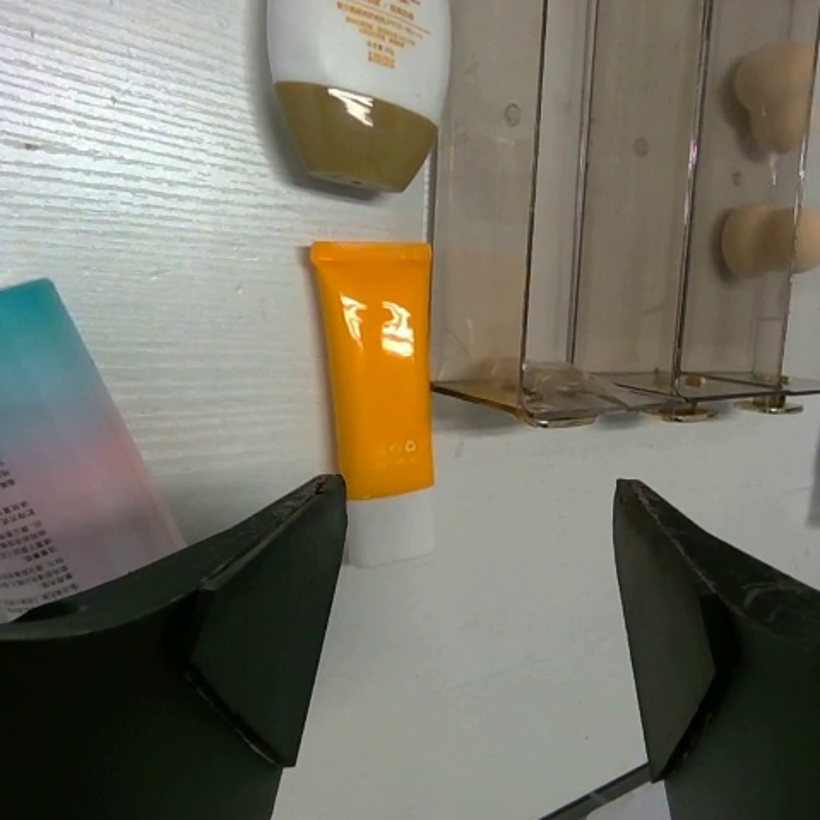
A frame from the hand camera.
If y increases upward from the bottom of the image, is the y of the white bottle at (360, 67) minus the y of the orange tube negative or positive?
a. positive
b. negative
-> a.
If pixel rows were numbered from the bottom of the photo upward, which of the orange tube or the white bottle at (360, 67) would sit on a higher-numbered row?
a. the orange tube
b. the white bottle
-> b.
